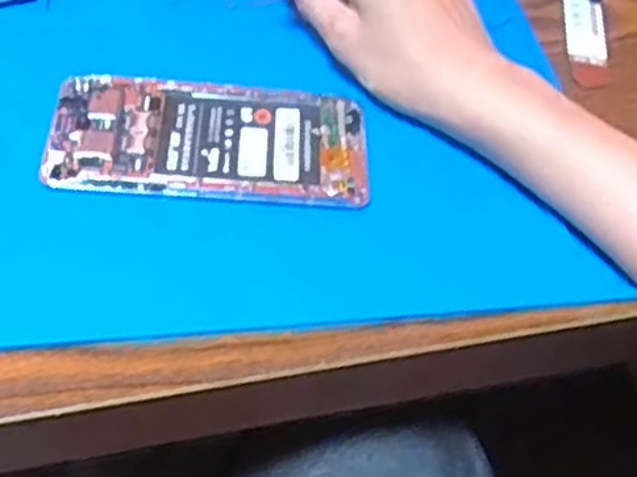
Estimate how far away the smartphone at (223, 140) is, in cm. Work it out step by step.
Edges: (49, 130), (367, 151)
Actual size across the view ≈ 14.4 cm
Size in the image = √((367 − 49)² + (151 − 130)²) = 319 px
Focal length ≈ 860 px
Depth = focal length × actual size ÷ size in the image = 860 × 14.4 ÷ 319 = 38.8 cm
